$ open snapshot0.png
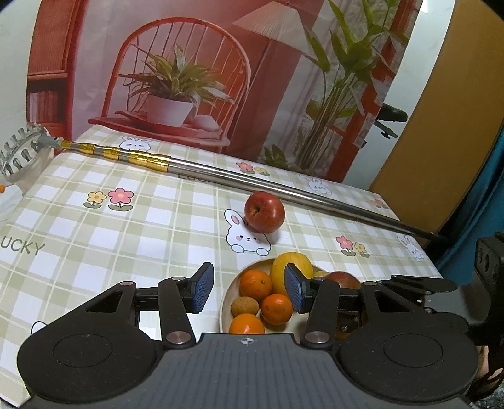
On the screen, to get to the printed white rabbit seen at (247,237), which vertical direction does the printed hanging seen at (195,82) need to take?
down
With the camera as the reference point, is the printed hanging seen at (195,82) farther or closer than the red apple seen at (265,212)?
farther
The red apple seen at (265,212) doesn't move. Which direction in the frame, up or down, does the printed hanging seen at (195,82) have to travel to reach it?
down
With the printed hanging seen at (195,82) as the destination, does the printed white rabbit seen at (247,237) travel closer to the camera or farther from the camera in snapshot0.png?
farther
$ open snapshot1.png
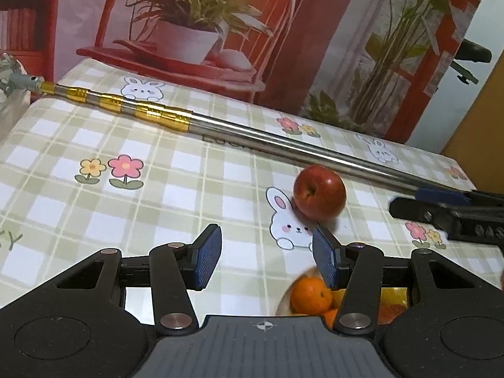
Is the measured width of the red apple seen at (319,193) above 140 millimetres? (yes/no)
no
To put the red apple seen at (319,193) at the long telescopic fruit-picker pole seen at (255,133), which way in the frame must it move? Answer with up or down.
up
